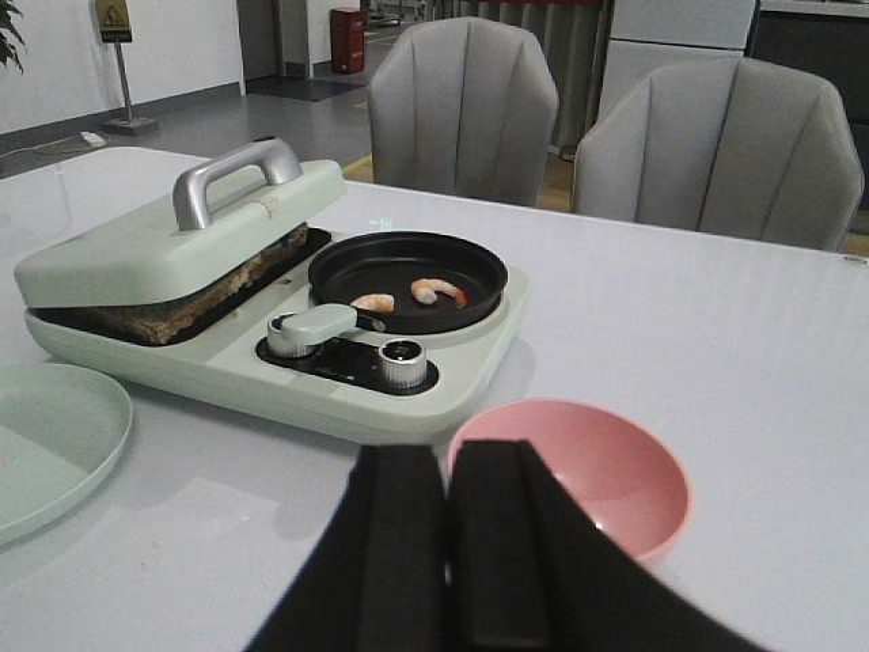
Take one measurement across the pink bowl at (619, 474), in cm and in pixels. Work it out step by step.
Physical size: about 12.6 cm
Opposite edges: (476, 415), (686, 515)
Size in pixels = sqrt((686 - 476)^2 + (515 - 415)^2) = 233 px
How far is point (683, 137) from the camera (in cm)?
126.8
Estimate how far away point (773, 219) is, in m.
1.199
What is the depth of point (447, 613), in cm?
7.8
